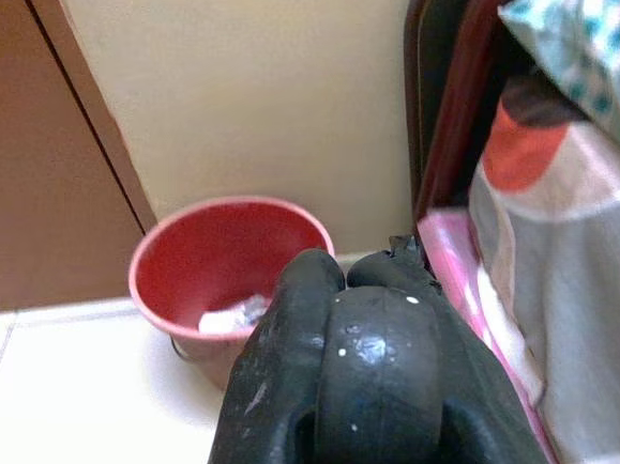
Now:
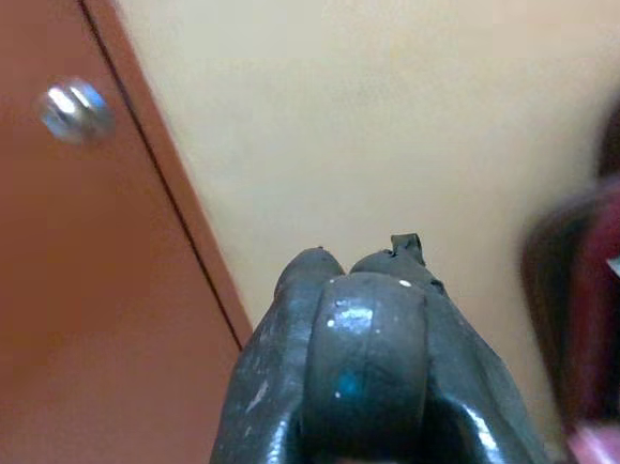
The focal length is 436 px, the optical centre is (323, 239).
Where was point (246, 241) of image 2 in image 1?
out of view
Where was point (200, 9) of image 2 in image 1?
out of view
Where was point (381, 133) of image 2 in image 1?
out of view
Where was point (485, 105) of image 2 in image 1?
out of view
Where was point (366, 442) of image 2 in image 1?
on the gripper
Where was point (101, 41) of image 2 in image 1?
out of view
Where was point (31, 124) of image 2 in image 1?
out of view
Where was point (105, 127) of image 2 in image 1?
out of view
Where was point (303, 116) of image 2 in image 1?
out of view
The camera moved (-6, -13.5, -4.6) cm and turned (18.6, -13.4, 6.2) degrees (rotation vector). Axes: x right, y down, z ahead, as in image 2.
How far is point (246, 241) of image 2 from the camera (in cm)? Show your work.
Same point in image 1: out of view, so can't triangulate
Depth by eye: about 62.9 cm
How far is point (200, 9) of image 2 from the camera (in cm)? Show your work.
Same point in image 1: out of view, so can't triangulate
Depth by eye: about 48.5 cm
